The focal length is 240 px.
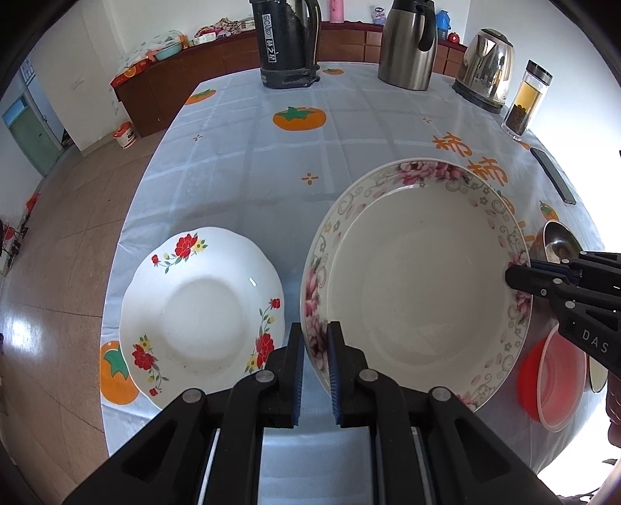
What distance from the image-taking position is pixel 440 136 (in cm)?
32.3

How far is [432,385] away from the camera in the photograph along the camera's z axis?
13.0 cm

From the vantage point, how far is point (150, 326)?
0.654 ft

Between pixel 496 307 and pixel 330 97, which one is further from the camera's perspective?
pixel 330 97

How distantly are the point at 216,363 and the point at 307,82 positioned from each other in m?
0.533

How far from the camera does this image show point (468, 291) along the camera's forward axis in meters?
0.146

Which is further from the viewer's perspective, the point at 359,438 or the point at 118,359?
the point at 118,359

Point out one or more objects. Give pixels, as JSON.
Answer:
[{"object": "black kettle", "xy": [287, 43]}, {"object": "red plastic bowl", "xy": [551, 385]}]

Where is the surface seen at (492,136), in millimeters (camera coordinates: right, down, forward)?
(377, -275, 338)

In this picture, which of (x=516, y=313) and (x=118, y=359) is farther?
(x=118, y=359)

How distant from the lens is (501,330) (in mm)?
133

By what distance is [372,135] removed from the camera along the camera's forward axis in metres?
0.318

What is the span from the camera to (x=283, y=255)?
237 mm

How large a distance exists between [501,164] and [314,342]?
445 millimetres

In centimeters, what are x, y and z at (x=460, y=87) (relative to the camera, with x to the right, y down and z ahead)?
(40.2, -49.1, 41.4)

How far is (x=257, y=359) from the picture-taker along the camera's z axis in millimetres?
175

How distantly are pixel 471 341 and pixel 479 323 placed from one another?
0.048 feet

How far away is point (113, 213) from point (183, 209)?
1.932 m
